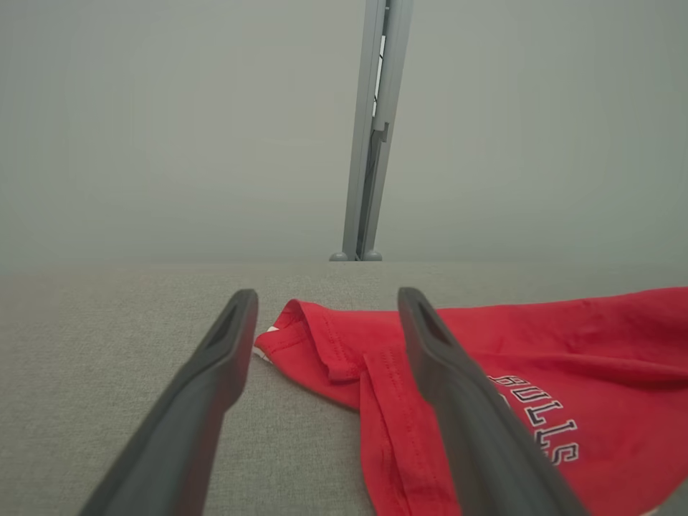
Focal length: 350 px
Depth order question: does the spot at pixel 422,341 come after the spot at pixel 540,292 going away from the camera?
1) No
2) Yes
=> 1)
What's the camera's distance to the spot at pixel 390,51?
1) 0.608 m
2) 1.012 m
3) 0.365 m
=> 1)
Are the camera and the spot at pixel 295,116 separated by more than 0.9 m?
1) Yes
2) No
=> 2)
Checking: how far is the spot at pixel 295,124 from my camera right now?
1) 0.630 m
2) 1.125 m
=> 1)
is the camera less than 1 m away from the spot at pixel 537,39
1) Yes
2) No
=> 1)
